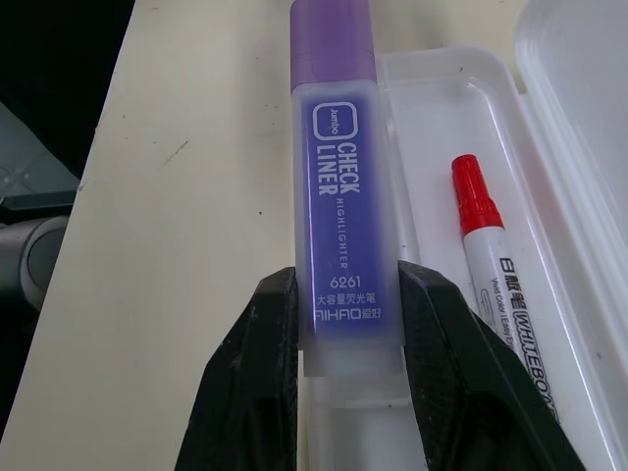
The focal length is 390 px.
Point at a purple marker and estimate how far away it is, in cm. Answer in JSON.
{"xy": [351, 328], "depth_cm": 8.7}
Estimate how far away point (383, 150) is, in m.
0.100
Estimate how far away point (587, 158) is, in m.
0.129
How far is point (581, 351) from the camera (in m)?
0.125
